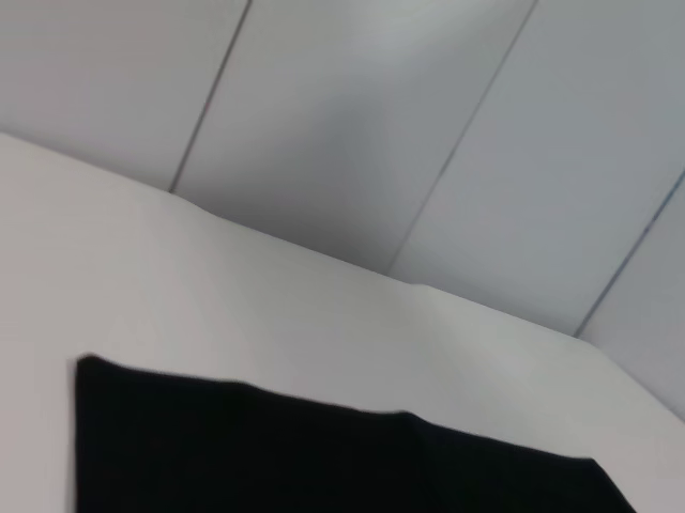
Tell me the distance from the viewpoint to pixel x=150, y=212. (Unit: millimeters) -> 731 mm
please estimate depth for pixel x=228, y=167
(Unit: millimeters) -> 836 mm
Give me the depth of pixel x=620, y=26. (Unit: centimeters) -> 92.3 cm
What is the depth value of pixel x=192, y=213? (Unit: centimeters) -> 78.8 cm
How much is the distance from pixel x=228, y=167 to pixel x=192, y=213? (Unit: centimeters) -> 8.7 cm
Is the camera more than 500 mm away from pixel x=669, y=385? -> yes
